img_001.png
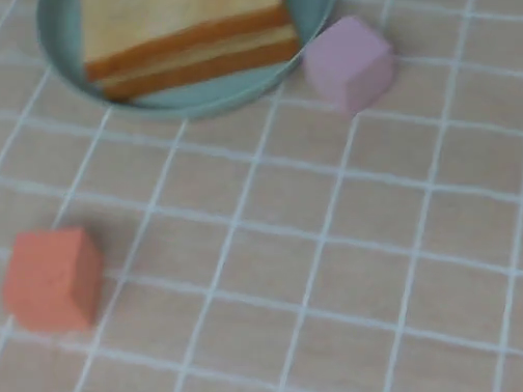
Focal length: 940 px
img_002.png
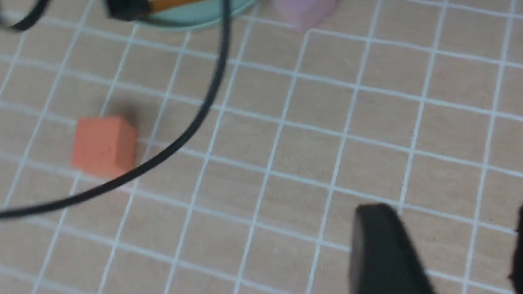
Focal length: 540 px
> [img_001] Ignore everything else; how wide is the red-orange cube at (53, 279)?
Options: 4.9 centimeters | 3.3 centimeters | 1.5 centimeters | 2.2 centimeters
4.9 centimeters
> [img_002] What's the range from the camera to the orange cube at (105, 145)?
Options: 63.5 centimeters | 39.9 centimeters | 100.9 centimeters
39.9 centimeters
